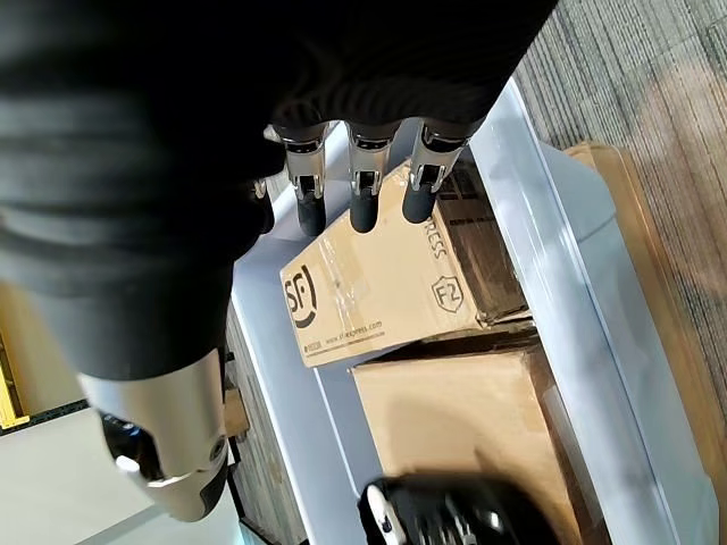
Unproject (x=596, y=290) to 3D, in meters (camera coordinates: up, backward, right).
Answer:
(0.000, -0.184, 0.128)

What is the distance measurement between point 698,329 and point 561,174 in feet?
1.08

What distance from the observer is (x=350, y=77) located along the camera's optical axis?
0.07 meters

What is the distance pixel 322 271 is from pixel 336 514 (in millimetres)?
334

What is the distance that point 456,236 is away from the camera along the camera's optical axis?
0.26m

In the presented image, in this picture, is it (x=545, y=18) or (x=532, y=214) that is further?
(x=532, y=214)

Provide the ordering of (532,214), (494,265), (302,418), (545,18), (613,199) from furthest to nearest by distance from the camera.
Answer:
(302,418), (613,199), (494,265), (532,214), (545,18)

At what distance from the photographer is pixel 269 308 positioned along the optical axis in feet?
1.55

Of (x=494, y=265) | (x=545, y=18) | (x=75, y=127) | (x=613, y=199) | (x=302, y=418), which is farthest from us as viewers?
(x=302, y=418)

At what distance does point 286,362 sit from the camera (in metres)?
0.48

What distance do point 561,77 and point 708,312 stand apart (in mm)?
350

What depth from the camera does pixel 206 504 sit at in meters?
0.09

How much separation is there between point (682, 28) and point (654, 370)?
37.8cm

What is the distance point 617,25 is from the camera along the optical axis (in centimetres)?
42.5

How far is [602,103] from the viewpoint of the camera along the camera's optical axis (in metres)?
0.46

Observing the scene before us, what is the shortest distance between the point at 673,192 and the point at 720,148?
6.0 cm

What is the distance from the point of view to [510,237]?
18.4 cm

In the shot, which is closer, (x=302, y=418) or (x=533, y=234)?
(x=533, y=234)

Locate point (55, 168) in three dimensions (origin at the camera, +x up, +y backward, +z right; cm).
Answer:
(1.5, -4.5, -3.7)

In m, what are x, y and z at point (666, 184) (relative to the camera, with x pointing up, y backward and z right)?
(0.127, -0.429, 0.384)

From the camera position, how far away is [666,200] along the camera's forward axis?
0.43 m

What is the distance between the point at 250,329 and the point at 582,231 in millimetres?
373

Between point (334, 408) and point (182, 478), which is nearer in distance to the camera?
point (182, 478)
